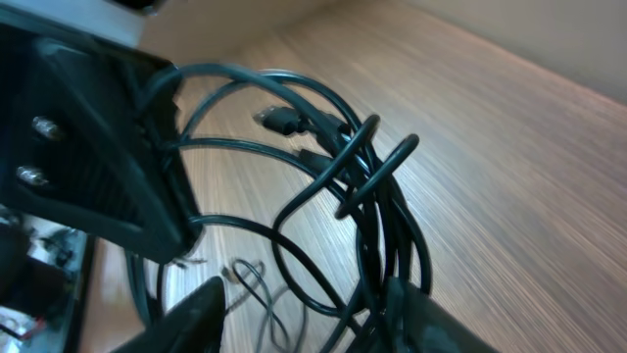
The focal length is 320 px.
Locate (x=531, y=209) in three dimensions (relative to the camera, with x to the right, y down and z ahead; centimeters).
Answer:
(23.2, 3.5, 33.0)

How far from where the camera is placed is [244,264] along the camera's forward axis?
401 mm

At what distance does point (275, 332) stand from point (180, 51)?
713mm

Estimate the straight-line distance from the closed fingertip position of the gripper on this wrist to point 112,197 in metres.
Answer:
0.074

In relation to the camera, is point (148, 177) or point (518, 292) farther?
point (518, 292)

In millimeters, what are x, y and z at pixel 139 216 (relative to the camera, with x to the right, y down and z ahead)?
(-57, 14, 106)

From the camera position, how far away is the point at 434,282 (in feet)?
1.033

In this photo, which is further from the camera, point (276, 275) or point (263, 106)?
point (263, 106)

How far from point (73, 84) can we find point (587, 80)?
539 millimetres

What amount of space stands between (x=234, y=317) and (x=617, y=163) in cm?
44.6

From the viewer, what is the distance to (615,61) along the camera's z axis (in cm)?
36.9

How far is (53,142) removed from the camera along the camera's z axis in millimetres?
108

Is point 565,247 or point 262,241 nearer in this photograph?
point 565,247

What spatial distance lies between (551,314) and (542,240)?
2.77 inches

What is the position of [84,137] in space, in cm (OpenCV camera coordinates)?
(-7.5, -1.3, 10.4)

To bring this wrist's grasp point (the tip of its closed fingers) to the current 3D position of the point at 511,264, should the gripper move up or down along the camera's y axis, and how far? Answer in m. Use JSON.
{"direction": "down", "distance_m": 0.050}

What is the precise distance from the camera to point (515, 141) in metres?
0.387

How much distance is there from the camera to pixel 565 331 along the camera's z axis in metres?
0.259

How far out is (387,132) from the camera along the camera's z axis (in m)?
0.467

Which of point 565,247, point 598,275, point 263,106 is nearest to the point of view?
point 598,275

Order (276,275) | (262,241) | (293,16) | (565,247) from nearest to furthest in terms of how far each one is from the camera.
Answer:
(565,247) → (276,275) → (262,241) → (293,16)

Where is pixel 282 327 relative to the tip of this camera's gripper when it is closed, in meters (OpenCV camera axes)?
(-0.029, 0.126, 0.240)

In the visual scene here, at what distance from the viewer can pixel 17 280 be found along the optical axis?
15.11 inches

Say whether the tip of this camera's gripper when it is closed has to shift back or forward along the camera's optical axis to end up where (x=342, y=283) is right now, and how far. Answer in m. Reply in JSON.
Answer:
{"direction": "forward", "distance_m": 0.248}

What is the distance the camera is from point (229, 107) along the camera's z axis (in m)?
0.659

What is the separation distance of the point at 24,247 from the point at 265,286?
0.311 metres

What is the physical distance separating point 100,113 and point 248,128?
49.2 cm
